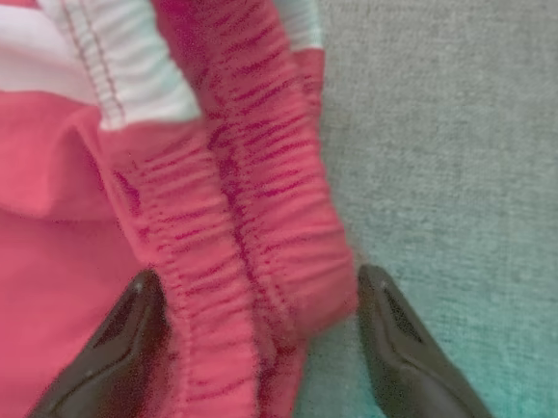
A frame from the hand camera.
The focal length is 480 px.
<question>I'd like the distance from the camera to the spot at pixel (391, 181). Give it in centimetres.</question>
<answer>Approximately 11 centimetres.</answer>
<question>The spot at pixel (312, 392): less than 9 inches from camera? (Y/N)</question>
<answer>Y</answer>
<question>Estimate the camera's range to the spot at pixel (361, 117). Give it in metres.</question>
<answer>That's 0.12 metres.</answer>
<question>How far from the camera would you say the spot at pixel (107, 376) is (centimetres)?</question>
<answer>About 7 centimetres.</answer>
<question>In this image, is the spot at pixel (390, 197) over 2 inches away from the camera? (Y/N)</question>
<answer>Y</answer>
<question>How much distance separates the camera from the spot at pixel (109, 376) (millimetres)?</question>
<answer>Looks like 74 millimetres.</answer>
